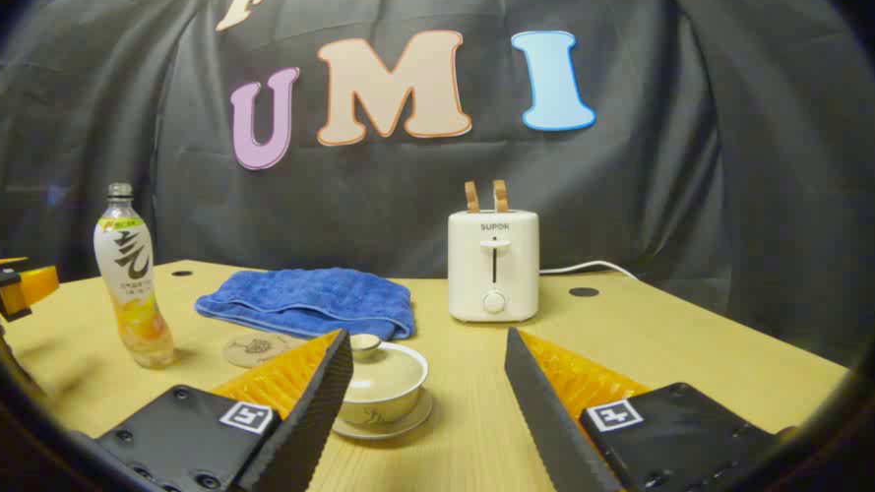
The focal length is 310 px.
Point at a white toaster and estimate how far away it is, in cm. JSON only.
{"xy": [492, 238], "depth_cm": 45.4}
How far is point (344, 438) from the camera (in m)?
0.17
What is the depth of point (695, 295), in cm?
66.4
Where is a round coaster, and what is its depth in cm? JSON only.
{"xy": [256, 346], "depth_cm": 31.3}
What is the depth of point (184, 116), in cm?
83.7
